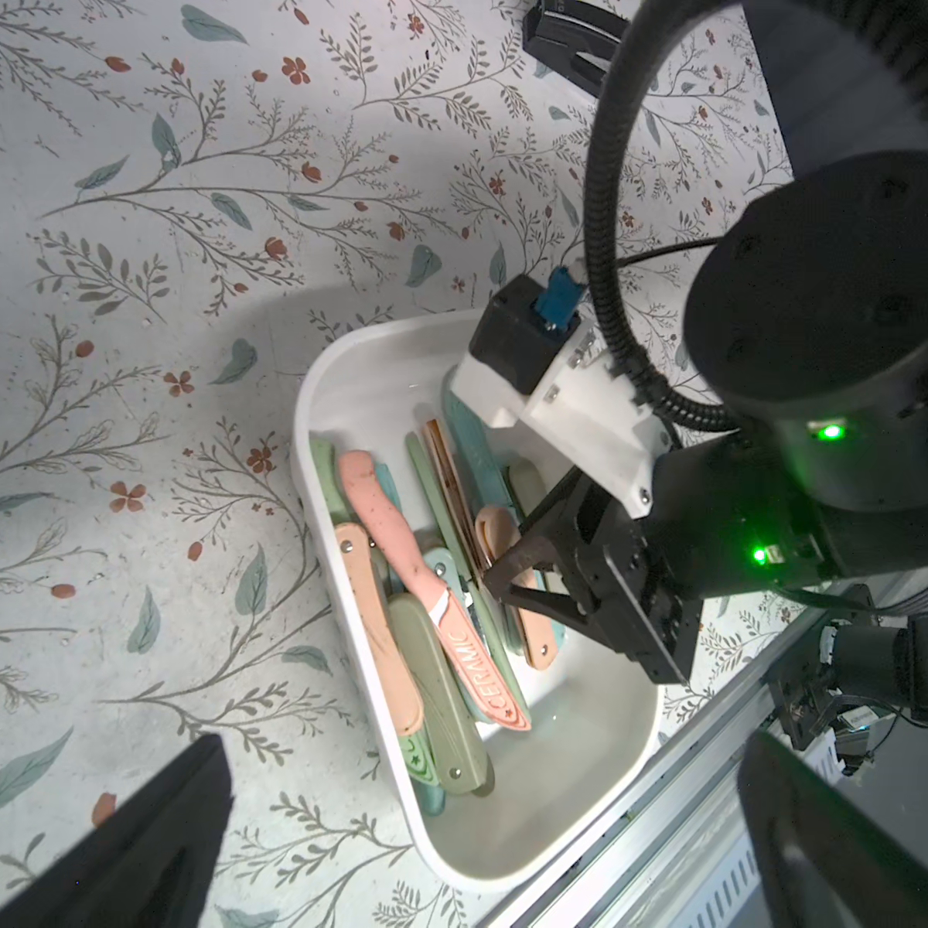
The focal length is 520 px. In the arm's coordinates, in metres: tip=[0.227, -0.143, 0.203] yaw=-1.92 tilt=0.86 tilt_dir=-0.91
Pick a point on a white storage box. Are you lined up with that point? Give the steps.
White storage box: at (371, 391)
Spot straight below the gripper: (275, 656)
Error right in the picture ≈ 0.040 m
Error up in the picture ≈ 0.133 m
Picture right, in the arm's axes = (cos(yaw), sin(yaw)) = (cos(-1.92), sin(-1.92)) = (-0.342, -0.940)
Picture up, in the arm's axes = (-sin(yaw), cos(yaw)) = (0.940, -0.342)
Move = error right × picture right + error up × picture up = 0.040 × (-0.342, -0.940) + 0.133 × (0.940, -0.342) = (0.111, -0.083) m
Goal = tip + move = (0.227, -0.143) + (0.111, -0.083) = (0.338, -0.226) m
Distance to move = √(0.111² + (-0.083)²) = 0.139 m
Lined up (within 0.02 m)? 0.139 ≥ 0.02, so no
